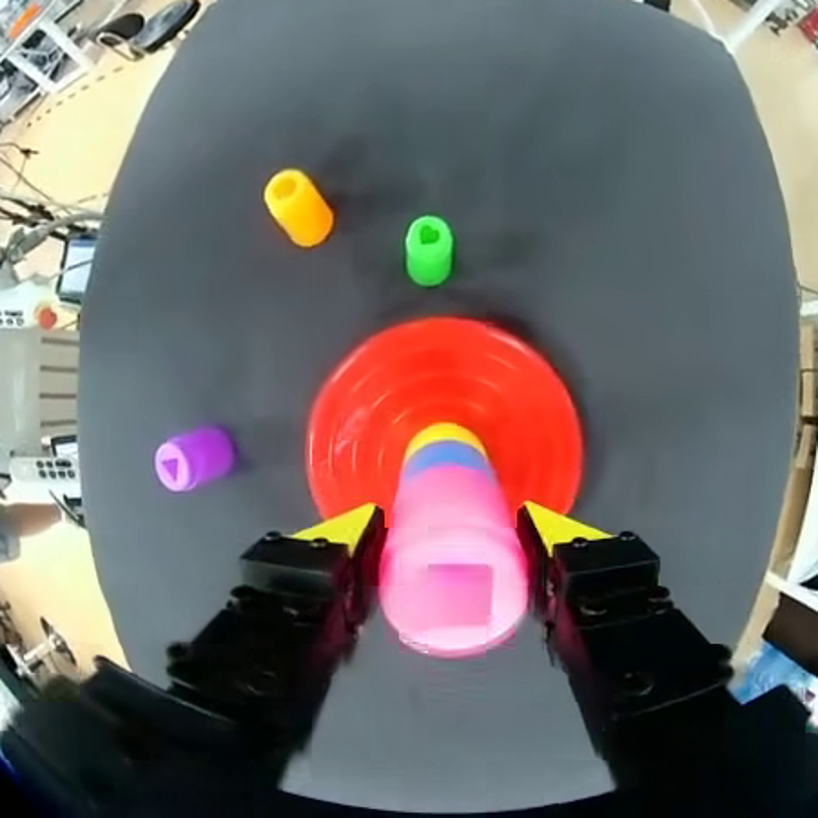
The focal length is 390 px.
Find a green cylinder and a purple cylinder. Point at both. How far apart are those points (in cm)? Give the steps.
Green cylinder: at (427, 238), depth ~ 19.7 cm
Purple cylinder: at (198, 456), depth ~ 19.2 cm
Difference across the image ~ 19.0 cm
Depth difference = 19.7 - 19.2 = 0.5 cm
Straight-line distance = sqrt(difference across the image**2 + depth difference**2) = sqrt(19.0**2 + 0.5**2) = 19.0 cm
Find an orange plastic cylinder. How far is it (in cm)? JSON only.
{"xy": [298, 209], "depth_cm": 19.4}
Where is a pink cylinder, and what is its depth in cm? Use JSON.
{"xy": [452, 590], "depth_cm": 7.2}
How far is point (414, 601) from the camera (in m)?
0.072
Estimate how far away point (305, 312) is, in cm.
23.7
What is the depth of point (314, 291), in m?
0.237
